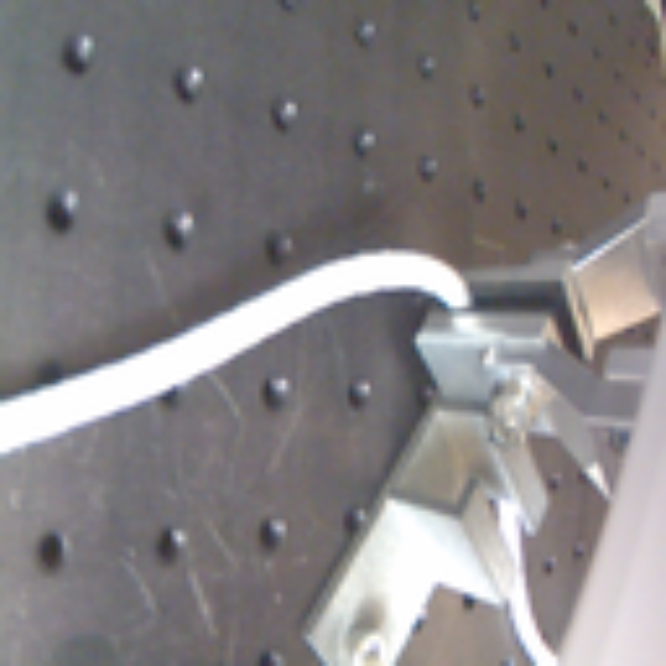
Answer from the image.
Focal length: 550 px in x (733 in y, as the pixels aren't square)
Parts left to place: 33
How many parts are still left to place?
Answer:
There are 33 parts left to place.
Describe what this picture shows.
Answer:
A thick white cable runs across a dark surface with a grid of holes to some silver metal brackets on the right.
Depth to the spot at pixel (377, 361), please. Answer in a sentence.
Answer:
The depth of the spot at pixel (377, 361) is 144 mm.
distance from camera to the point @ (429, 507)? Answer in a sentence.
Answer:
Along the camera's viewing axis, the point @ (429, 507) is 133 mm out.
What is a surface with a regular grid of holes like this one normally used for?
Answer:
Bolting down equipment
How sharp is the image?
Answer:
Soft and slightly blurry
